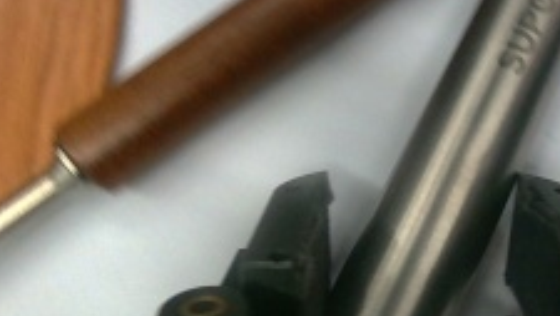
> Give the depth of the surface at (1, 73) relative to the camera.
approx. 0.127 meters
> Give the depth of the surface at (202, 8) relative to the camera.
approx. 0.134 meters
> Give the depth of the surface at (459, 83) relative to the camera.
approx. 0.104 meters
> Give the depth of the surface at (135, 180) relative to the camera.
approx. 0.125 meters
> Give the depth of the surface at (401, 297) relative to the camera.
approx. 0.083 meters
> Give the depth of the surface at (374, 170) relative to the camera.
approx. 0.116 meters
